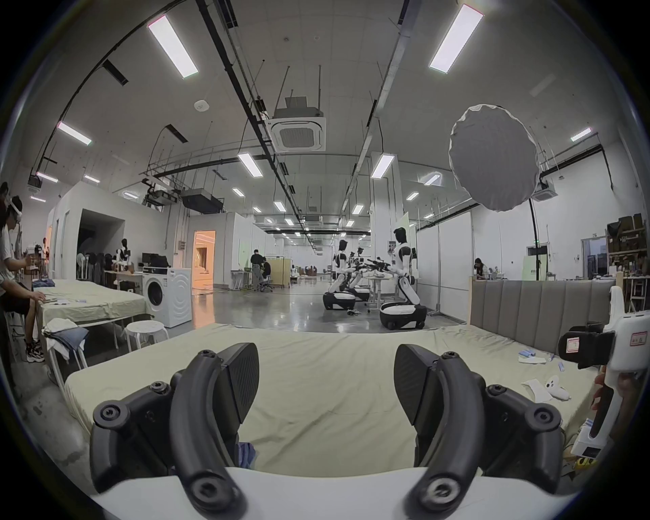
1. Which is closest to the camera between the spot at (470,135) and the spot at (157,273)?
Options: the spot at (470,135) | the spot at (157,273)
the spot at (470,135)
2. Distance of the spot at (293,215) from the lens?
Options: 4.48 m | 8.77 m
8.77 m
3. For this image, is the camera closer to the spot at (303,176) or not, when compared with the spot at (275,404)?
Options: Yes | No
No
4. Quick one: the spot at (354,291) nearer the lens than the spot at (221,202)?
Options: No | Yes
Yes
